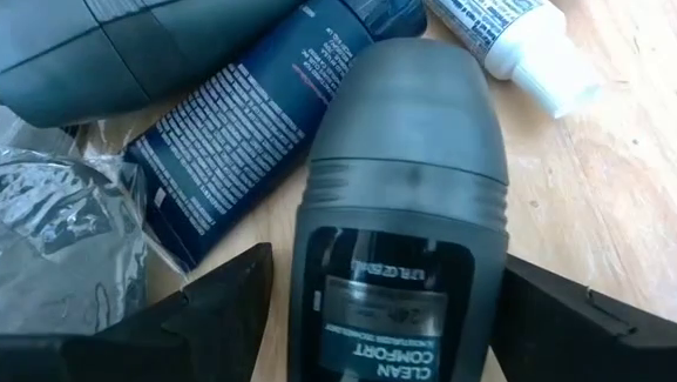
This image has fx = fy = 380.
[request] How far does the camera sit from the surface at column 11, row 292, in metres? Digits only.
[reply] 0.087
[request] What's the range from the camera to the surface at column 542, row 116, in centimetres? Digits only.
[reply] 11.7
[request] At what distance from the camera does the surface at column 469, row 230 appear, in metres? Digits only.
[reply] 0.075
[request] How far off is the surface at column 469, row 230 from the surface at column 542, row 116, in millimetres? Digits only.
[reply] 64
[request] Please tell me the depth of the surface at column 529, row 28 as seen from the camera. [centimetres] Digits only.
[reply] 10.5
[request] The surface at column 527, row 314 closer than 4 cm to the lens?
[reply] no
